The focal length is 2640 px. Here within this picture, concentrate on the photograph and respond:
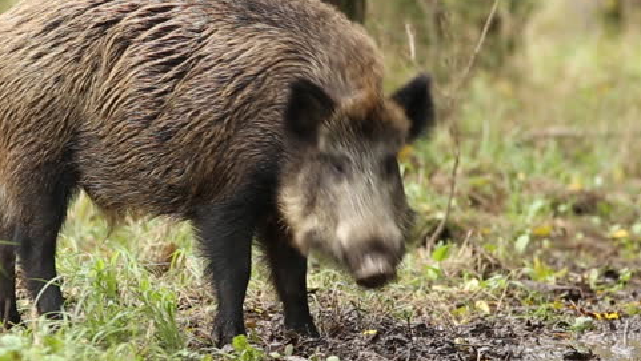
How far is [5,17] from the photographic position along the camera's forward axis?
1170 cm

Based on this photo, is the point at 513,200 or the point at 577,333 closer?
the point at 577,333

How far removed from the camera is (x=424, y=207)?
15.2 metres

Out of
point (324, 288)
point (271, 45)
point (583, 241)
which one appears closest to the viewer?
point (271, 45)

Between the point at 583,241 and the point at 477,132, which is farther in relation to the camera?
the point at 477,132

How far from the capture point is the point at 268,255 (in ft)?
37.6

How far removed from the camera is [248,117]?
10740mm

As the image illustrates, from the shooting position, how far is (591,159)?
18.1 metres

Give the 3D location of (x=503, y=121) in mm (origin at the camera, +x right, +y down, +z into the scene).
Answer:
(1313, -422, 18985)

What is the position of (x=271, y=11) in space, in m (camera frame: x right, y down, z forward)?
(-0.21, -0.72, 11.19)

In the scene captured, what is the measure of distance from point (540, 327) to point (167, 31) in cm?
239

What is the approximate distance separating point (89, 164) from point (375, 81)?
1349mm

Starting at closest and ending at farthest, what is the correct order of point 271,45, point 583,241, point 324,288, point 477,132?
point 271,45 → point 324,288 → point 583,241 → point 477,132

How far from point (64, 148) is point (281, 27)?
3.62ft

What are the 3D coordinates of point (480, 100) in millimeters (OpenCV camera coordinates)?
(1184, -592, 19531)

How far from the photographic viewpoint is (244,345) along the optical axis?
10.6 metres

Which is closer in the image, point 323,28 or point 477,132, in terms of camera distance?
point 323,28

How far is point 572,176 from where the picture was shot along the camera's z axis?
1729 centimetres

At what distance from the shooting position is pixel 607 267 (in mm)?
14542

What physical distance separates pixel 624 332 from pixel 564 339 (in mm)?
405

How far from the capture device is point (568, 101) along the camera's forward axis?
66.7 ft

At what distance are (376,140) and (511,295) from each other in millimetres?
3006

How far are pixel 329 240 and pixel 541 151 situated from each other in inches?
327
